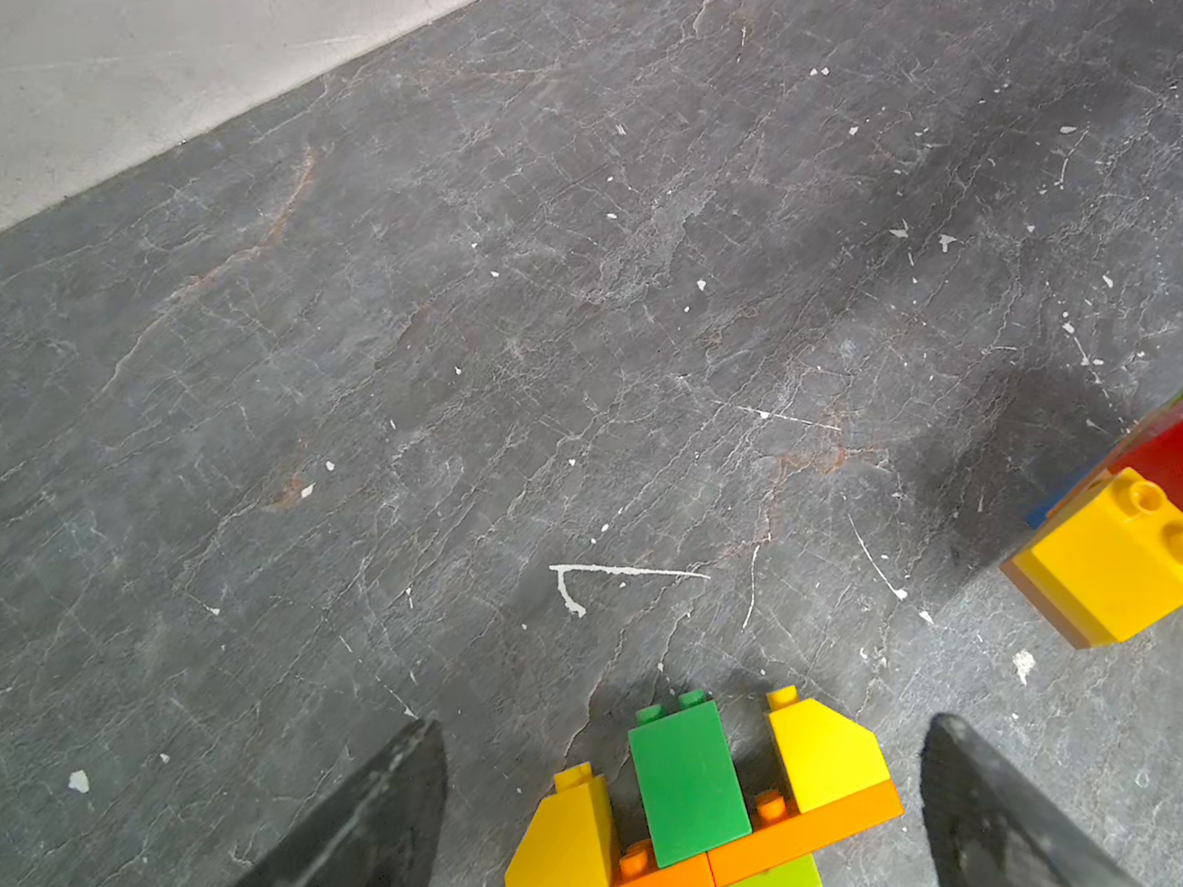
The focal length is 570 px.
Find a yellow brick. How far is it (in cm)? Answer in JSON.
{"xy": [559, 869], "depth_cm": 17.7}
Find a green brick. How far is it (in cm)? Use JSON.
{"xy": [678, 745], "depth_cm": 18.9}
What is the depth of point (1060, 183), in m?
0.312
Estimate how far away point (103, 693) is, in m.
0.237
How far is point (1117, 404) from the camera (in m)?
0.261
